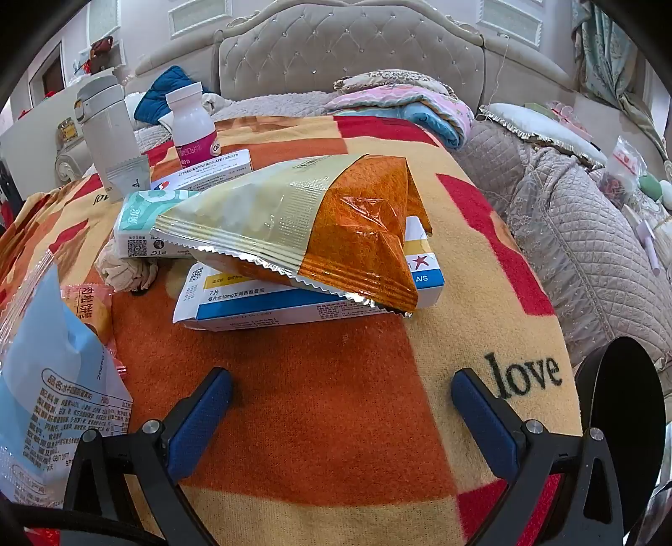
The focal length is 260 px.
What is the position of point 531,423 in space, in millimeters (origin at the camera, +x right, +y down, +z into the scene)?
(63, 41, 60)

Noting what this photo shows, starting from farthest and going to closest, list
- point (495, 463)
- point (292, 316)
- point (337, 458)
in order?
point (292, 316)
point (337, 458)
point (495, 463)

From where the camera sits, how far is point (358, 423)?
0.092 metres

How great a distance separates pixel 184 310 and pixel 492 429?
0.135 m

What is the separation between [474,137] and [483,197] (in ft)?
2.437

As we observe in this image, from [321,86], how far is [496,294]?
138.8 centimetres

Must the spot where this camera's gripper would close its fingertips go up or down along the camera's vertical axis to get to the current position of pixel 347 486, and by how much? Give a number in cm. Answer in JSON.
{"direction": "down", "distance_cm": 3.2}

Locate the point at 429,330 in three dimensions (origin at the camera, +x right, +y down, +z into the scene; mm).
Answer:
(43, 15, 117)

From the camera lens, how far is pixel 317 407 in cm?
9.6

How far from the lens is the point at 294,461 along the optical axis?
3.28 inches

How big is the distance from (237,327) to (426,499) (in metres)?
0.108

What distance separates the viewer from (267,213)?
0.282 feet

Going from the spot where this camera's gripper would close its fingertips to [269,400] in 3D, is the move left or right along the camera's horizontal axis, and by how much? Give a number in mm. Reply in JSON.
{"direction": "left", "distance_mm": 30}

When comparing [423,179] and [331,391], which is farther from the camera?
[423,179]

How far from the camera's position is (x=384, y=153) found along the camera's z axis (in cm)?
24.3

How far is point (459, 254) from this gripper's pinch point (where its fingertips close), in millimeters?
100

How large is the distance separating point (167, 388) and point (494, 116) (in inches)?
61.78

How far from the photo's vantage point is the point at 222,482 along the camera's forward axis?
0.077 m

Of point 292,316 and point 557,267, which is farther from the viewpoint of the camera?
point 557,267

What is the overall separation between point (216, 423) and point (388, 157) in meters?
0.147

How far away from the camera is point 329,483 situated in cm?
7.8

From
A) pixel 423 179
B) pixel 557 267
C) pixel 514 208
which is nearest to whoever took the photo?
pixel 423 179

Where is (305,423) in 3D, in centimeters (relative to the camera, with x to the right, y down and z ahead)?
(-1.3, 4.9, 9.3)

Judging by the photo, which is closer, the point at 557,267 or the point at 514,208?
the point at 557,267

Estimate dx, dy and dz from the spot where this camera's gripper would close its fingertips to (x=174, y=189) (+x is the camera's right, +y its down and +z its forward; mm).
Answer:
(-142, -130, 47)

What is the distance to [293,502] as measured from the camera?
0.073 metres

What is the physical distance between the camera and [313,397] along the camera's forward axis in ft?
0.324
